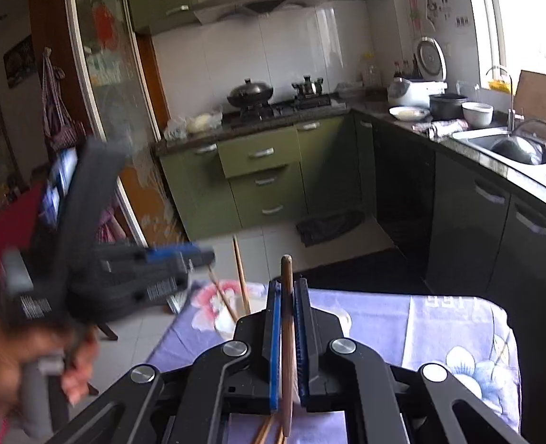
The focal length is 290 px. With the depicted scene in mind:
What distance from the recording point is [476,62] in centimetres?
111.5

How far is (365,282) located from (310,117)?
1.04m

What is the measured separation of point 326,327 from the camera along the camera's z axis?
0.308ft

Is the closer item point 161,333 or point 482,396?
point 482,396

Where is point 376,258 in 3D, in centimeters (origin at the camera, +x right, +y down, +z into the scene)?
(62.2, 22.2, 167.9)

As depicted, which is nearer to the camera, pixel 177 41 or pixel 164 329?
pixel 164 329

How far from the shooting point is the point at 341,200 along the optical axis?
2.08 m

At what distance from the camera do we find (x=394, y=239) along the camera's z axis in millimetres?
1637

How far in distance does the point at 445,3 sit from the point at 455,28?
18.1 centimetres

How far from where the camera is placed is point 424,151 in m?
1.06

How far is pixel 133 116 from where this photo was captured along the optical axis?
5.015ft

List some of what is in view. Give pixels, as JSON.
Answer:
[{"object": "dark brown chopstick", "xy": [286, 335]}, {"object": "red chair", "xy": [4, 235]}]

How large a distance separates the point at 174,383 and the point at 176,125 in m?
2.11

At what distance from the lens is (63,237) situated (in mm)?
125

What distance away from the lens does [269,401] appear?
65 millimetres

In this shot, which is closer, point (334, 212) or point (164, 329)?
point (164, 329)

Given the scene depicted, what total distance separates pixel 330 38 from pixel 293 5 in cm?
40.9

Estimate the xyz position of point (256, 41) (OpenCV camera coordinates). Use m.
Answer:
(-0.135, -1.399, 1.966)
